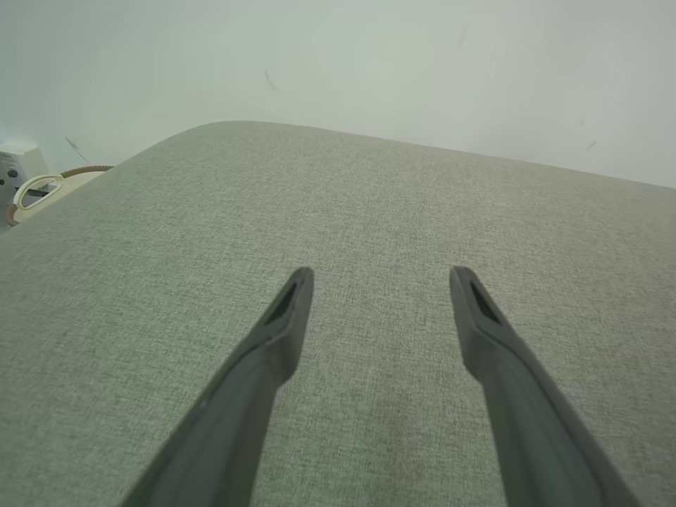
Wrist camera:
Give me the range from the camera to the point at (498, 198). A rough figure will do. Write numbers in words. Twenty-nine centimetres.
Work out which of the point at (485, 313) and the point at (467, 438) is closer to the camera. The point at (485, 313).
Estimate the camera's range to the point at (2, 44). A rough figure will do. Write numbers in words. Sixty-three centimetres.
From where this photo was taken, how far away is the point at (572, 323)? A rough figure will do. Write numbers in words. Nineteen centimetres.
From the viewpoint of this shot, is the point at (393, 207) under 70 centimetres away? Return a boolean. True
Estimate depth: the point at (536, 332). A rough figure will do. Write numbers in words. Eighteen centimetres.
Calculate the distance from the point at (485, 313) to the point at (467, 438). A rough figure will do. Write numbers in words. Ten centimetres.
